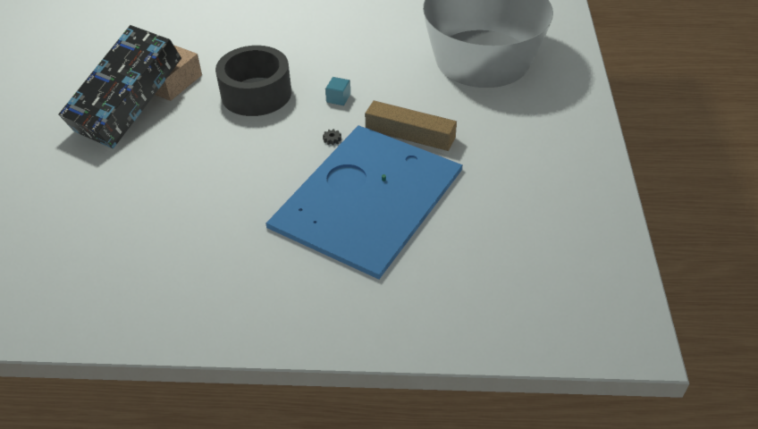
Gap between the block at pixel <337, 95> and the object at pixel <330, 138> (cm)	5.8 centimeters
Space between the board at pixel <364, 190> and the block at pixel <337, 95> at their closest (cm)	5.4 centimeters
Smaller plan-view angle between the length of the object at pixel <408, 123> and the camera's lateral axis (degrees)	23°
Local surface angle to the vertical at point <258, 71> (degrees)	0°
